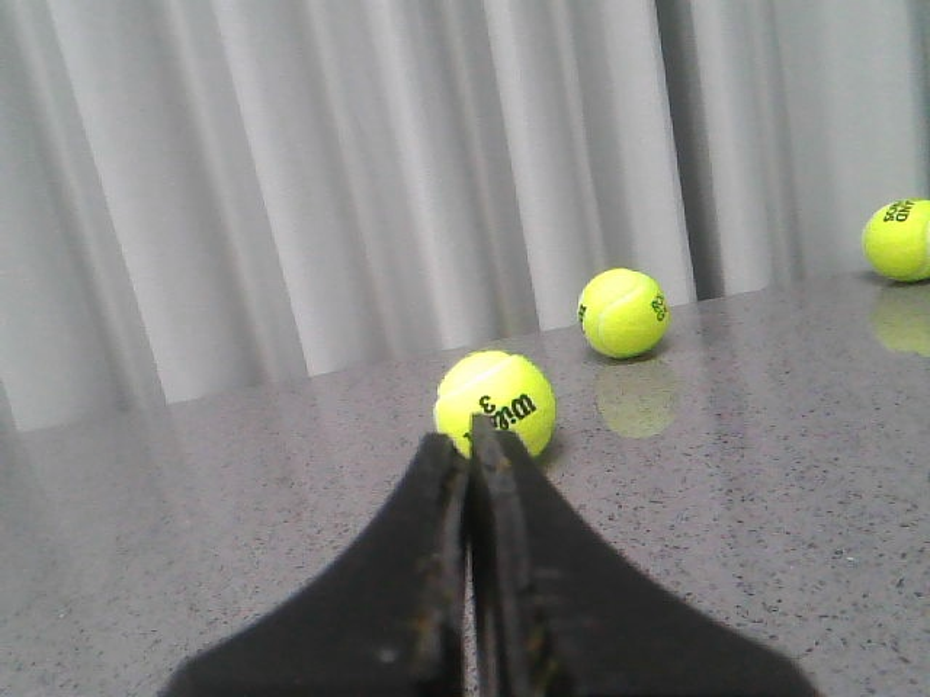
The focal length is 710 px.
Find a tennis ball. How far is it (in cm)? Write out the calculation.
Pixel: (496, 384)
Opposite edges: (434, 404), (555, 402)
Span in the image = √((555 - 434)² + (404 - 402)²) = 121 px
True span ≈ 6.6 cm
Depth = focal length × true span / span in the image = 710 × 6.6 / 121 = 38.7 cm
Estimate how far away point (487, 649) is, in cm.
10.0
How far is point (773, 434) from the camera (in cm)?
37.9
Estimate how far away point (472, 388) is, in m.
0.382
